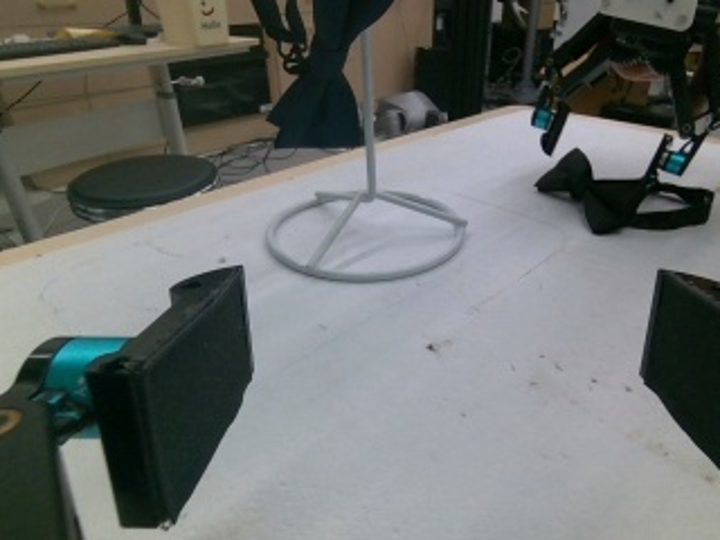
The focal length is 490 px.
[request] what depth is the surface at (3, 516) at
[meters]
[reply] 0.046
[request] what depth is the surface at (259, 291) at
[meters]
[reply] 0.286
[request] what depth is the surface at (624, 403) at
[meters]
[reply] 0.197
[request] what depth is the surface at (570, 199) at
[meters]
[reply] 0.387
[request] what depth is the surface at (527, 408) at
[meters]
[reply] 0.199
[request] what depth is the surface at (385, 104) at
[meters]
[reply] 2.497
